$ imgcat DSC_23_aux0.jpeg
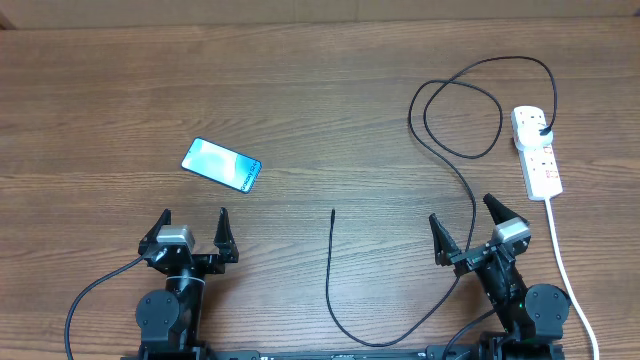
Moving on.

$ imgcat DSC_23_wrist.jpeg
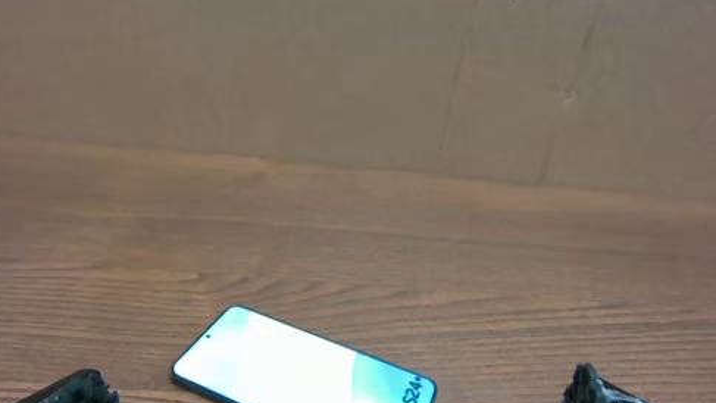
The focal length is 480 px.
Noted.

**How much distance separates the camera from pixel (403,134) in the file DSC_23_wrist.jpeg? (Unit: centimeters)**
61.8 centimeters

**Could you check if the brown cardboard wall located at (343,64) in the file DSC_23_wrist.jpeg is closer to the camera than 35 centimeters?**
no

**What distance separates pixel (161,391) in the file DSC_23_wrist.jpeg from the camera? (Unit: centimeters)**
28.3 centimeters

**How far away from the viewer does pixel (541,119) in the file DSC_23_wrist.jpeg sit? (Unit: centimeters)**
62.0 centimeters

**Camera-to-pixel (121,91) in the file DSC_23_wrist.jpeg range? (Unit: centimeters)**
57.5 centimeters

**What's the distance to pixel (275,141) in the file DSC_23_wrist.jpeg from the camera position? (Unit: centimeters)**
61.2 centimeters

